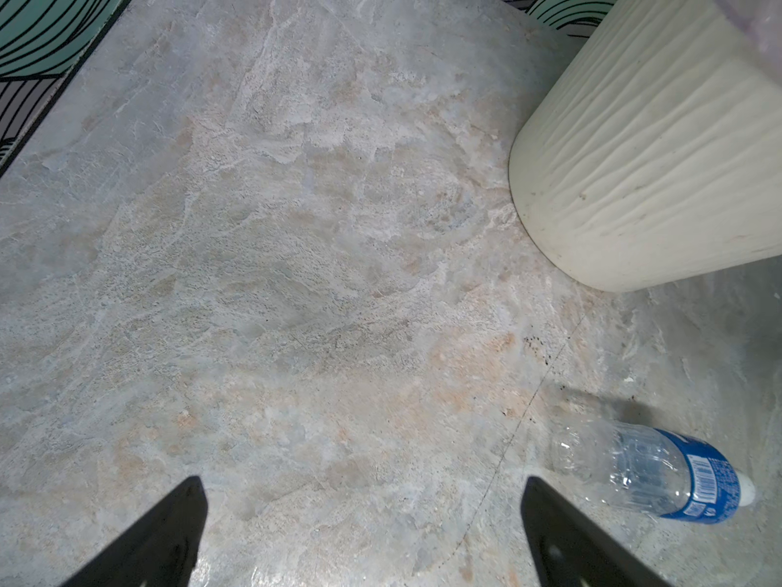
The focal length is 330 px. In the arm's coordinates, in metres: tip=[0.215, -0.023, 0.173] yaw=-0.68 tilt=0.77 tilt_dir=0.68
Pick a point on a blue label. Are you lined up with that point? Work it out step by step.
Blue label: pixel (710, 506)
Going straight down, the gripper lands at: (315, 437)
Offset right in the image ≈ 0.296 m
Offset up in the image ≈ -0.049 m
Image right, in the arm's axes = (cos(yaw), sin(yaw)) = (cos(-0.68), sin(-0.68)) = (0.778, -0.629)
Image up, in the arm's axes = (-sin(yaw), cos(yaw)) = (0.629, 0.778)
Move = offset right × image right + offset up × image up = 0.296 × (0.778, -0.629) + (-0.049) × (0.629, 0.778) = (0.199, -0.224) m
Goal = tip + move = (0.215, -0.023) + (0.199, -0.224) = (0.414, -0.247) m
Length of the move = √(0.199² + (-0.224)²) = 0.300 m
Lined up (within 0.02 m)? 0.300 ≥ 0.02, so no
